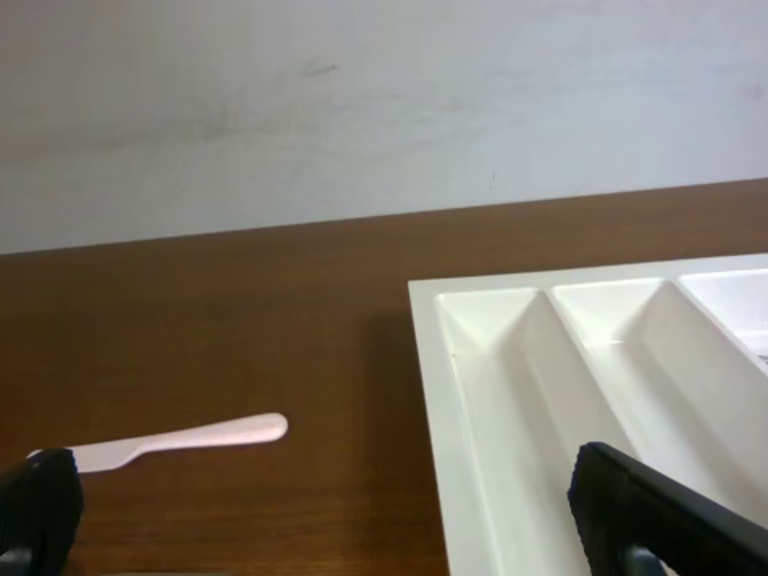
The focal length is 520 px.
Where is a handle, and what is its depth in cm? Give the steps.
Position in the image: (255, 429)
Opposite edges: (142, 448), (287, 424)
Span in the image = √((287 − 142)² + (448 − 424)²) = 147 px
True span ≈ 9.3 cm
Depth = focal length × true span / span in the image = 520 × 9.3 / 147 = 32.9 cm
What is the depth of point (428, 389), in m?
0.28
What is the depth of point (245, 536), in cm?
26.9
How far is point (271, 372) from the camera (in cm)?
38.3
